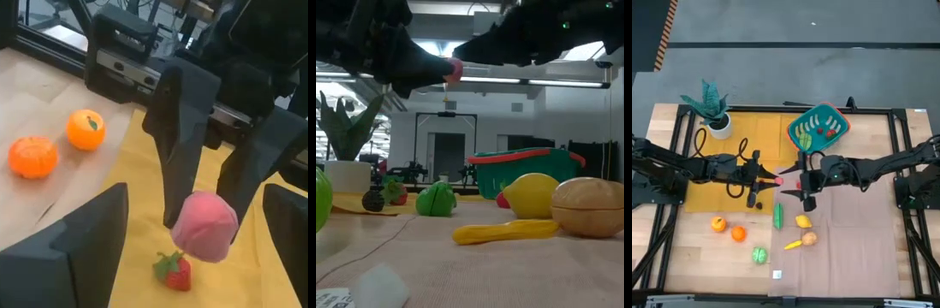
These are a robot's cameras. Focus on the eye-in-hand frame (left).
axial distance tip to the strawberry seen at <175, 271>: 12 centimeters
